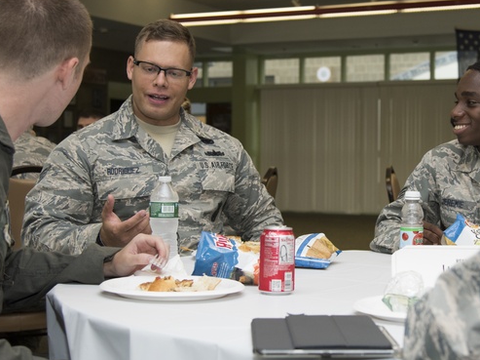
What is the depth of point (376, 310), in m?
1.633
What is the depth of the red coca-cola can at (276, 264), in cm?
187.2
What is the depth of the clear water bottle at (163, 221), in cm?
232.8
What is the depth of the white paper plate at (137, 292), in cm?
180.8
